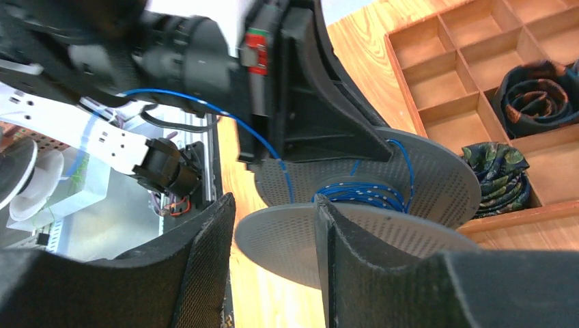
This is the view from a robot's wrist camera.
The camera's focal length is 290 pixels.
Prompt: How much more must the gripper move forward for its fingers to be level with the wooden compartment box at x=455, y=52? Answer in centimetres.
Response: 33

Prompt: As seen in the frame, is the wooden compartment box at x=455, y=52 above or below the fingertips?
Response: above

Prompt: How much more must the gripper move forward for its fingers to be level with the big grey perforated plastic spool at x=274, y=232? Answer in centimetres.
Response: 2

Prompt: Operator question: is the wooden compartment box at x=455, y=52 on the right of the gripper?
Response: yep

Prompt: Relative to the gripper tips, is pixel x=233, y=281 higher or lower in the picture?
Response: lower

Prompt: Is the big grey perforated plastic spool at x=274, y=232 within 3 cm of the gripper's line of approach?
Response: nope

